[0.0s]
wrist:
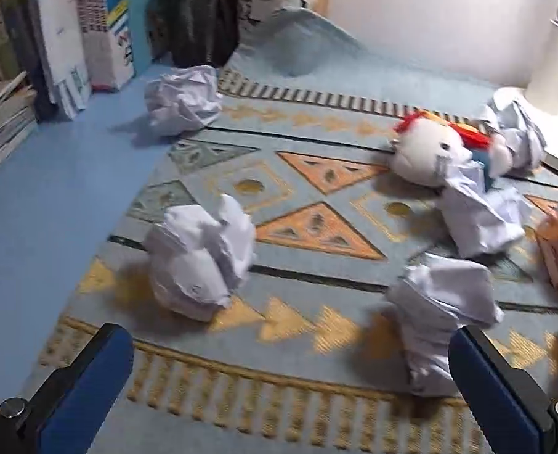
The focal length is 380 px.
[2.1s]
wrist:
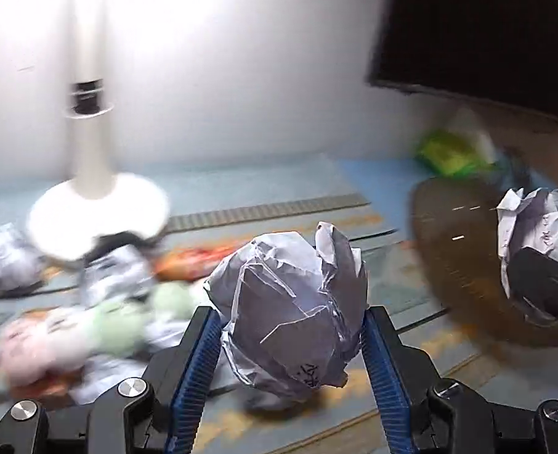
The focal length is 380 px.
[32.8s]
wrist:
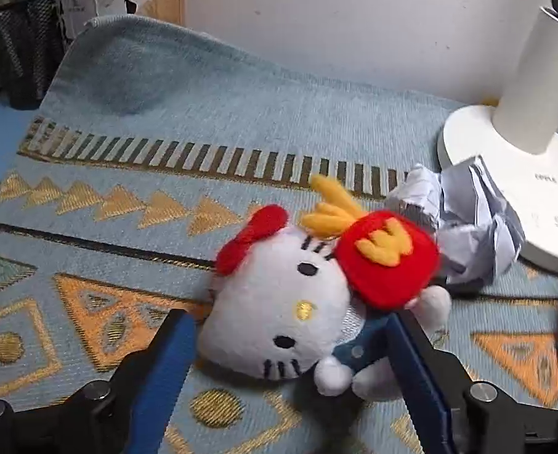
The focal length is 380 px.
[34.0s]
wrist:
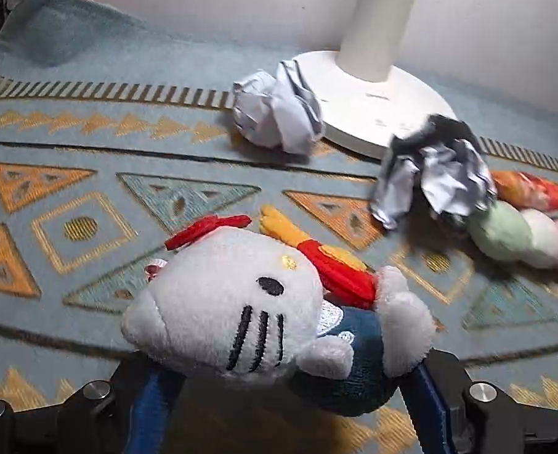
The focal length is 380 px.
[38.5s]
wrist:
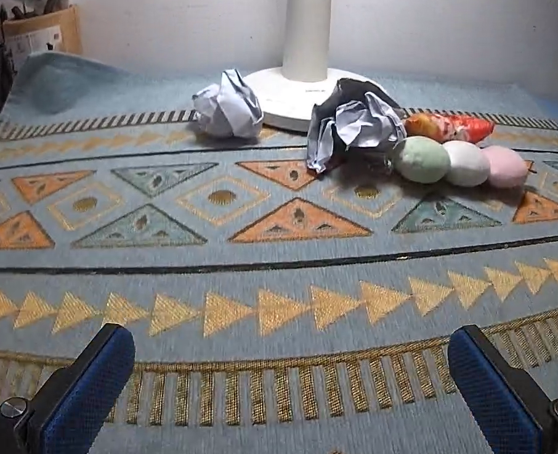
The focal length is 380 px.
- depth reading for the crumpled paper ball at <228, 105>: 10.9 inches
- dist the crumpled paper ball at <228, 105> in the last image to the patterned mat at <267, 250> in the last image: 5.1 inches
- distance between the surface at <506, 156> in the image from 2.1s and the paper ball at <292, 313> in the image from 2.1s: 21.3 inches
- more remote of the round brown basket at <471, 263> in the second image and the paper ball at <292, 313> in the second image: The round brown basket
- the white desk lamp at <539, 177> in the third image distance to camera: 8.2 inches
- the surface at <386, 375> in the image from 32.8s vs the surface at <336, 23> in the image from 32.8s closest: The surface at <386, 375> in the image from 32.8s
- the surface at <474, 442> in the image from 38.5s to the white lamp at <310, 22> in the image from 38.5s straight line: 14.4 inches
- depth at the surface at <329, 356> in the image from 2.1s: 4.1 inches
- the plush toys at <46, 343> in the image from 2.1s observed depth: 8.1 inches
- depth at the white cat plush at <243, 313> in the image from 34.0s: 3.3 inches
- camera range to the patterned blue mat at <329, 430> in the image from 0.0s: 5.7 inches
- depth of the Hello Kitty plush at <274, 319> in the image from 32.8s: 4.7 inches
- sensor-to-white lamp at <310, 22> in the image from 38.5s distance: 13.3 inches
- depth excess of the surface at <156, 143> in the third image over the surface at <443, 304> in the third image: 4.3 inches
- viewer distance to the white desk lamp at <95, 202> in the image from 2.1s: 14.9 inches
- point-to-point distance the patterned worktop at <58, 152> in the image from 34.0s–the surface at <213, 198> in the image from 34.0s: 4.3 inches
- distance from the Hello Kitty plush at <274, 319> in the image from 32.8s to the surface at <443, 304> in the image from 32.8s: 2.2 inches
